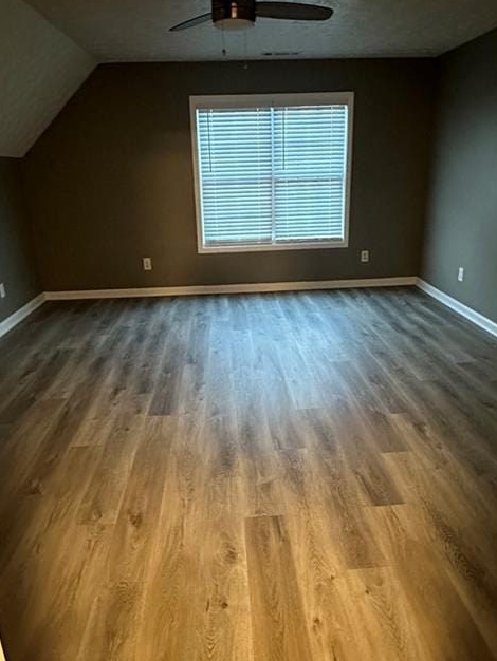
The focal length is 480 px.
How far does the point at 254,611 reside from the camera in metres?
1.60

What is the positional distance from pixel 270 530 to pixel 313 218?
4.02 metres

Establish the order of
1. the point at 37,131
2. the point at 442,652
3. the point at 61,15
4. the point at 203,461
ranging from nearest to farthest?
the point at 442,652
the point at 203,461
the point at 61,15
the point at 37,131

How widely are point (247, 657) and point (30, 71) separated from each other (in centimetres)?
404

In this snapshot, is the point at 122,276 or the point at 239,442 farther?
the point at 122,276

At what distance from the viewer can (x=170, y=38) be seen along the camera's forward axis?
384 cm

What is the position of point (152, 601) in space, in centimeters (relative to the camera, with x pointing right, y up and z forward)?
(-33, -92, 165)

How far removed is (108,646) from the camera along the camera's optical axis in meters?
1.50

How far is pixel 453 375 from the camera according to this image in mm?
3310

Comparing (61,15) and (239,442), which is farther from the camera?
(61,15)

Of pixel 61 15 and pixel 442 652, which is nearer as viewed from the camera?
pixel 442 652

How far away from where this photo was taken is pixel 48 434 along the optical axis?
2.72 metres

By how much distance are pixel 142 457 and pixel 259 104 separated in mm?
3932

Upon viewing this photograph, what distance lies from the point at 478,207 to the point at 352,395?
7.70ft

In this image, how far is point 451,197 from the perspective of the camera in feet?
15.4

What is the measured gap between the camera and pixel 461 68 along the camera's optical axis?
4.37 m

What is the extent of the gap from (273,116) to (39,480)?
419cm

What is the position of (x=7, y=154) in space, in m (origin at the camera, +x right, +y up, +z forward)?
(-2.28, 1.67, 4.56)

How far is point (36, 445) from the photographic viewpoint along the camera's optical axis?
8.59ft

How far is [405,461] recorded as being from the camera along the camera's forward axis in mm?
2364

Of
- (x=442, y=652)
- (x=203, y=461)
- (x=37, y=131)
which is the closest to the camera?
(x=442, y=652)

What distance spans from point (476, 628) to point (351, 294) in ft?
13.1

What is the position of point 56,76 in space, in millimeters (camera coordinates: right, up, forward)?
(-1652, 2192, 4119)
